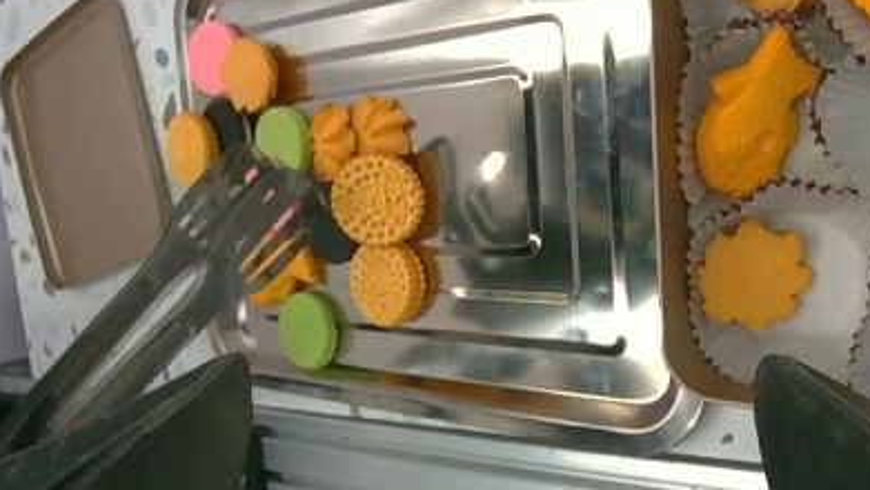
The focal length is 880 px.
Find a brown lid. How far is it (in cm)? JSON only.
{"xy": [81, 136], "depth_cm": 65.2}
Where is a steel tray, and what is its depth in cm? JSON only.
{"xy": [515, 14], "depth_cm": 40.2}
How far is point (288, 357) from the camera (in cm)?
54.2
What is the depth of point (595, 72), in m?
0.381
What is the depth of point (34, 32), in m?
0.676
